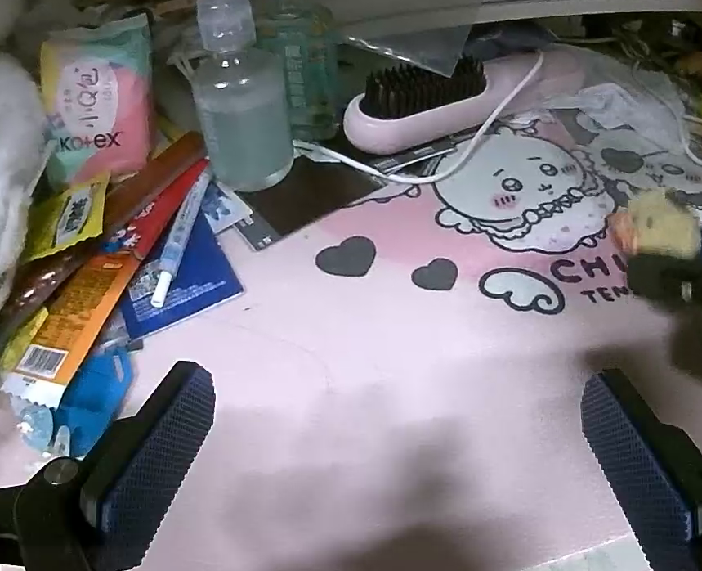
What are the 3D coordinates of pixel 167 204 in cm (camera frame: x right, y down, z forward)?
(-9.8, -4.1, 25.1)

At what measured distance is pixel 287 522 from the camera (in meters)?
0.16

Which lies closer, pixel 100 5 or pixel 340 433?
pixel 340 433

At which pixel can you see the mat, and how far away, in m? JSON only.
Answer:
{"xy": [393, 330], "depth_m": 0.214}

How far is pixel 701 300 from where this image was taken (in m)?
0.16

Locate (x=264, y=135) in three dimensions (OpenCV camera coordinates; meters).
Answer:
(-0.046, -0.076, 0.249)

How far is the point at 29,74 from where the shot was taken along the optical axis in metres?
0.23

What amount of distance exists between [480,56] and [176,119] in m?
0.21

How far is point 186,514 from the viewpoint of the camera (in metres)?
0.16

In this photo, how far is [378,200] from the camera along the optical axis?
268mm

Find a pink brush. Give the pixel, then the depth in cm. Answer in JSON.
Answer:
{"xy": [432, 100], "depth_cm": 27.6}

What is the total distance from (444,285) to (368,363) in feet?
0.18

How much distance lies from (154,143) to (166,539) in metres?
0.22

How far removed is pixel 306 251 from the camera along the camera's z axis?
245 mm

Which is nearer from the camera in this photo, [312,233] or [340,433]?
[340,433]

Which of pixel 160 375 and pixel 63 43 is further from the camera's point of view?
pixel 63 43

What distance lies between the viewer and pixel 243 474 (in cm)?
17.4

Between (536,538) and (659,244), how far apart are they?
0.15 metres

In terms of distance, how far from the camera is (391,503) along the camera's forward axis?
165 millimetres
